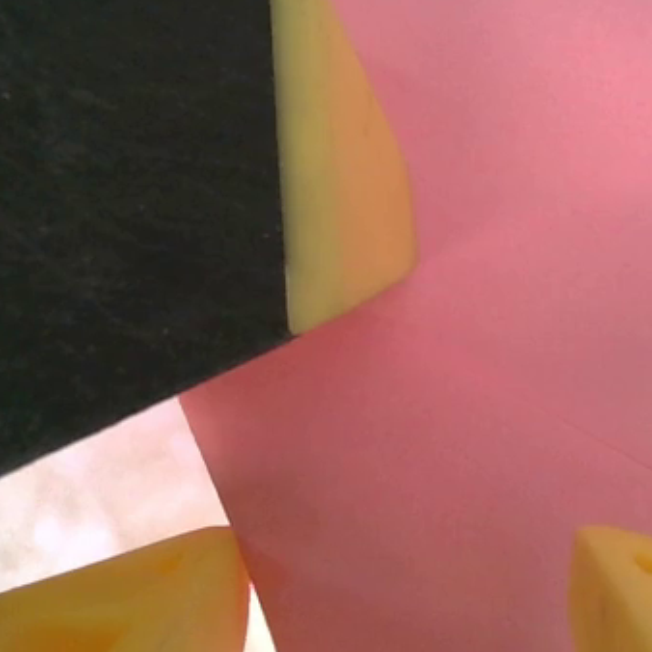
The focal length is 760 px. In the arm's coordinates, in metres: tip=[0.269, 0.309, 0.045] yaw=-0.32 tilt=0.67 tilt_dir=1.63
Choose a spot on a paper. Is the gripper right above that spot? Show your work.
Paper: pixel (600, 2)
Spot straight below the gripper: (465, 523)
Error right in the image ≈ 0.026 m
Error up in the image ≈ 0.088 m
Image right, in the arm's axes = (cos(yaw), sin(yaw)) = (cos(-0.32), sin(-0.32)) = (0.949, -0.315)
Image up, in the arm's axes = (-sin(yaw), cos(yaw)) = (0.315, 0.949)
Move = error right * image right + error up * image up = 0.026 * (0.949, -0.315) + 0.088 * (0.315, 0.949) = (0.052, 0.075) m
Goal = tip + move = (0.269, 0.309) + (0.052, 0.075) = (0.321, 0.384) m
Length of the move = sqrt(0.052^2 + 0.075^2) = 0.091 m
Lined up (within 0.02 m)? 0.091 >= 0.02, so no
